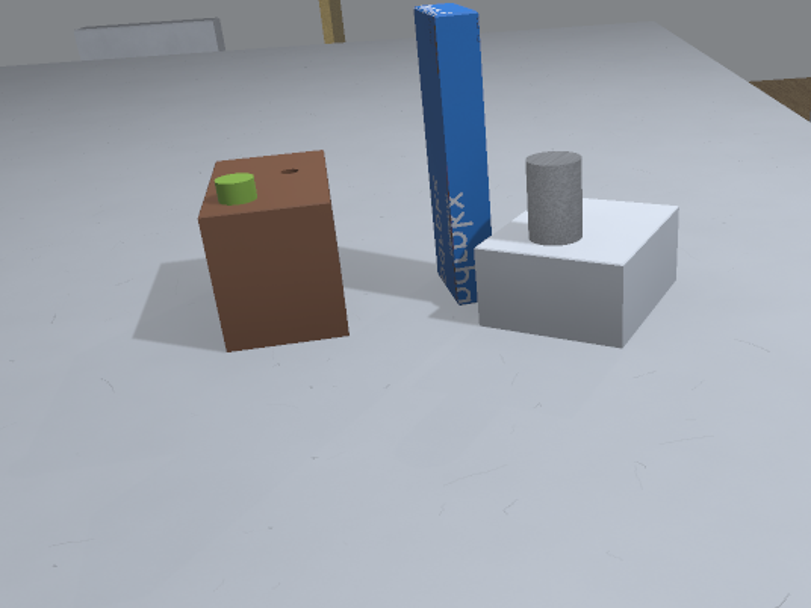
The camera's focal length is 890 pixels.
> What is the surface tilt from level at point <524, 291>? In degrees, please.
90 deg
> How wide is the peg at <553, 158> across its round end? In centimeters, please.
2.0 centimetres
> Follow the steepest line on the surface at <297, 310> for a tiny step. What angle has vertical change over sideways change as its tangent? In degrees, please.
90 deg
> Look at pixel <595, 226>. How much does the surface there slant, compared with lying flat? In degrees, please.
0 deg
